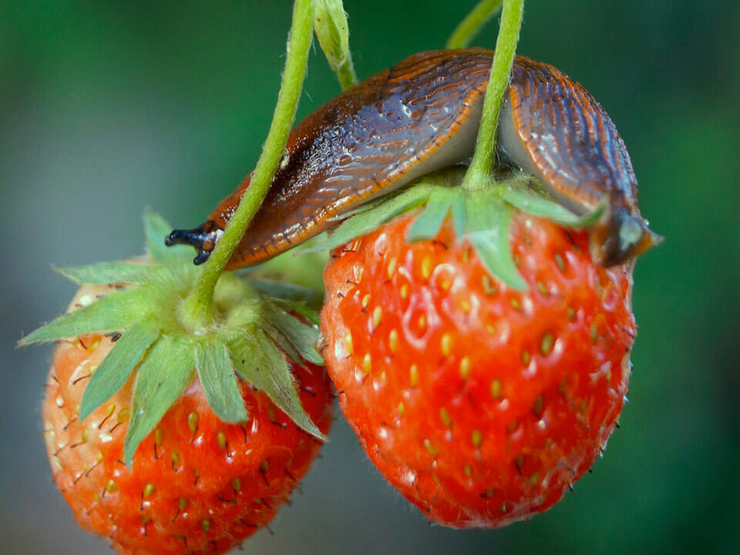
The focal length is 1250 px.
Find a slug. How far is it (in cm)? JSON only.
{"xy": [432, 141], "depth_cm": 10.7}
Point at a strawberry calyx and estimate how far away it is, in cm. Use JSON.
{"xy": [186, 338], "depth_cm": 11.5}
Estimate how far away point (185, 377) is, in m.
0.113
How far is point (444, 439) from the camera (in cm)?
10.5
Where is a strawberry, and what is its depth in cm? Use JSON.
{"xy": [478, 364], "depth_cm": 10.3}
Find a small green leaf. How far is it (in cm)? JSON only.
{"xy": [95, 317], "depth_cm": 11.7}
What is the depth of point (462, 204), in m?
0.104
